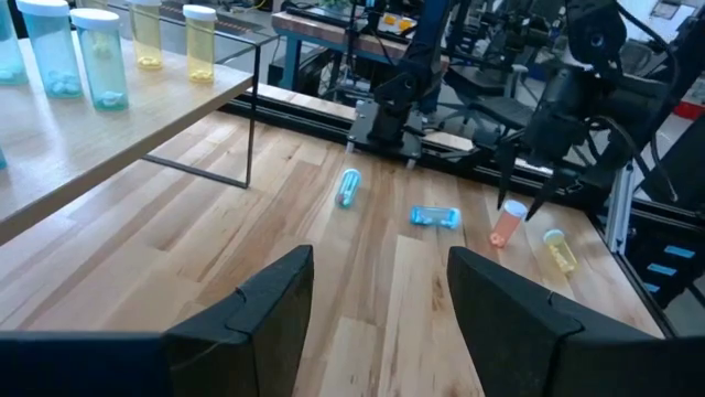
The blue bottle @ (426, 215) is located 0.371 m from the end effector's fingertips.
Measured sideways from the fingers, the position of the pink bottle @ (514, 210) is 0.185 m to the right.
The pink bottle @ (514, 210) appears at a camera distance of 0.437 m.
